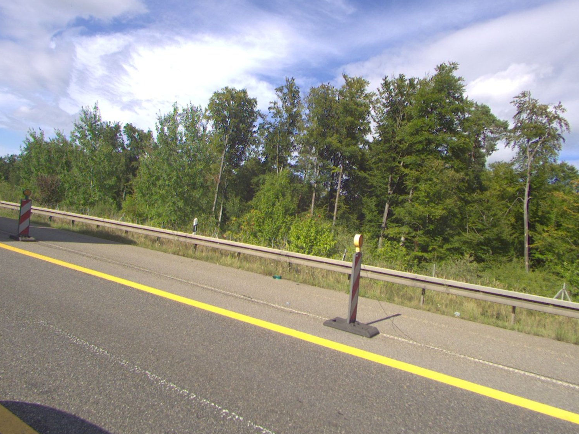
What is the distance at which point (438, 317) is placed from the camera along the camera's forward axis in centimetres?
807

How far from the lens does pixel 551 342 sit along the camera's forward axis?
7.11m

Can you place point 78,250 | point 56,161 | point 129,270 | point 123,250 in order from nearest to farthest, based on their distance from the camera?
point 129,270
point 78,250
point 123,250
point 56,161

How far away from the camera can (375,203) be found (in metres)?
55.8

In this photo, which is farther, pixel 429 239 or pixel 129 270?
pixel 429 239

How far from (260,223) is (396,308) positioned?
15.6 metres

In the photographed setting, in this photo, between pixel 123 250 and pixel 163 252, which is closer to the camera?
pixel 123 250

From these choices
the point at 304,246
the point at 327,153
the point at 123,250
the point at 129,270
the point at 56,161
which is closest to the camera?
the point at 129,270

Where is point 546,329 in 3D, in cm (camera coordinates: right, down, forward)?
(524, 222, 779)

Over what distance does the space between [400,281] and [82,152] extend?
123 ft

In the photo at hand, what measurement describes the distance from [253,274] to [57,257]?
487 cm

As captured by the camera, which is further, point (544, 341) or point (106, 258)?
point (106, 258)

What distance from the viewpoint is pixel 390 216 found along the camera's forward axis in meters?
57.9

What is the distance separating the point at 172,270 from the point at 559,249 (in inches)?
1296

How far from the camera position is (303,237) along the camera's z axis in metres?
20.9

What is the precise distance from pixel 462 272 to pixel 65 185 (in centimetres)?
3469

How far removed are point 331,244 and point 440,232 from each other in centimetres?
2080

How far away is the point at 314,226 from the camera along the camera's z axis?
72.0ft

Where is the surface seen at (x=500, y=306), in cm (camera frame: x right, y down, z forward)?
(521, 213, 945)

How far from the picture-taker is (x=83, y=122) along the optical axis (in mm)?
36901

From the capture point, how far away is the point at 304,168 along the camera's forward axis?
2586 inches

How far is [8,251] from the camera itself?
9.31 metres

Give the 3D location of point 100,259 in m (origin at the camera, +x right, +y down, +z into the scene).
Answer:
(-4.90, 1.06, 9.94)
